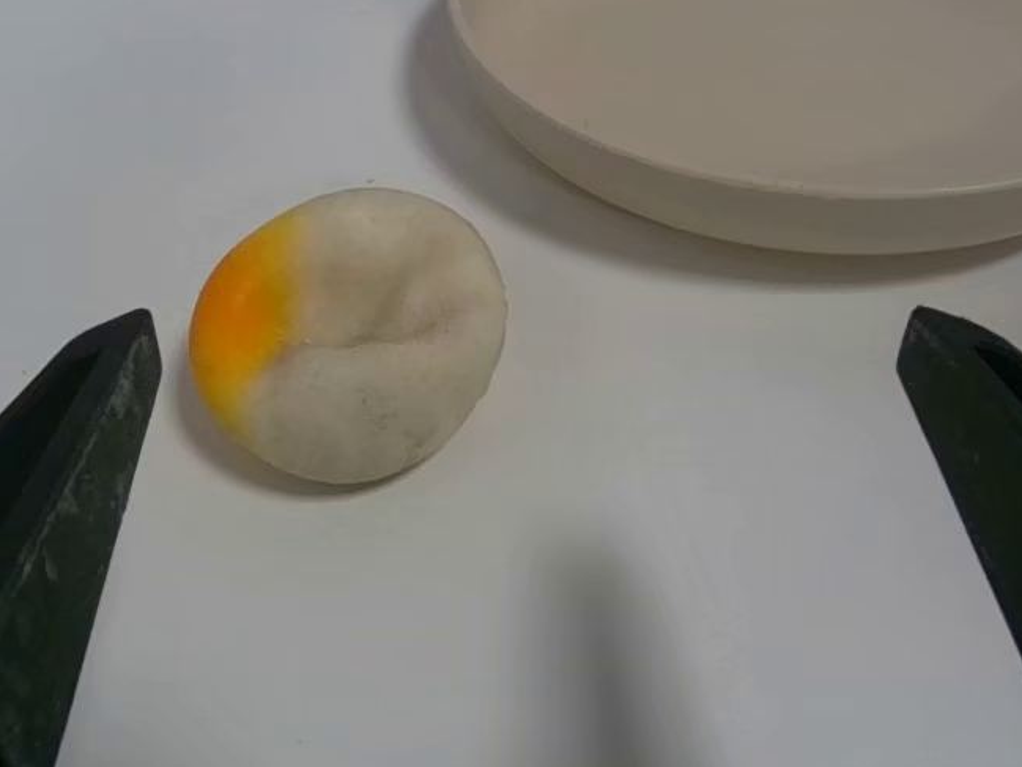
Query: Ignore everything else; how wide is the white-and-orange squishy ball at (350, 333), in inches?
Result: 2.4 inches
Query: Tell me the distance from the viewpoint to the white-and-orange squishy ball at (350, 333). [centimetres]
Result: 21.7 centimetres
